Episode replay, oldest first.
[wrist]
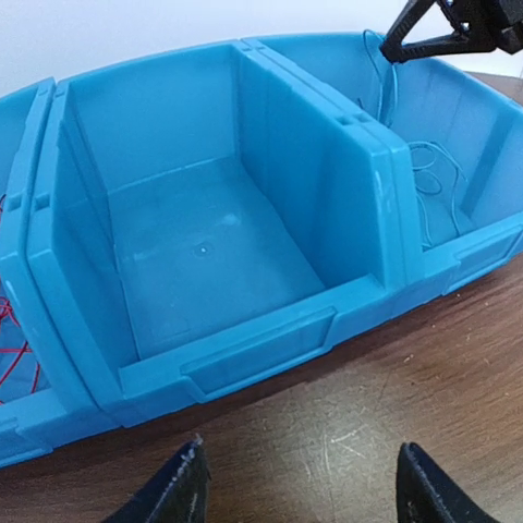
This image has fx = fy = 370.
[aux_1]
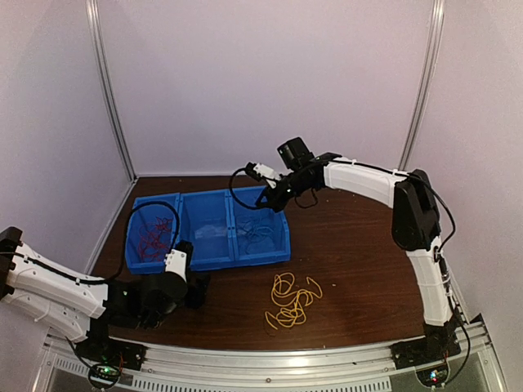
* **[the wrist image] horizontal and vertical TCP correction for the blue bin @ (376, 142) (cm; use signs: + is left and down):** [-3, -8]
